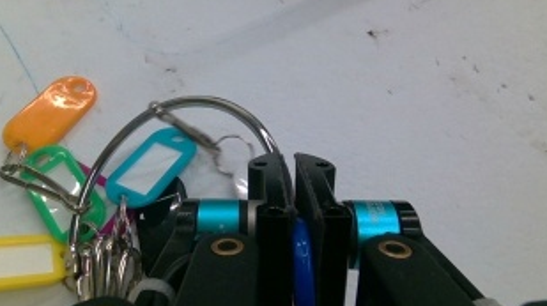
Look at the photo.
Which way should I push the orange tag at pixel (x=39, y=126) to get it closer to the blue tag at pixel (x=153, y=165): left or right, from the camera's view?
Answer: right
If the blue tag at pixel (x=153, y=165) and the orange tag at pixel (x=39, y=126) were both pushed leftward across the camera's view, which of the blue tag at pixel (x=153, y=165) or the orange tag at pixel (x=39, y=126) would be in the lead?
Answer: the orange tag
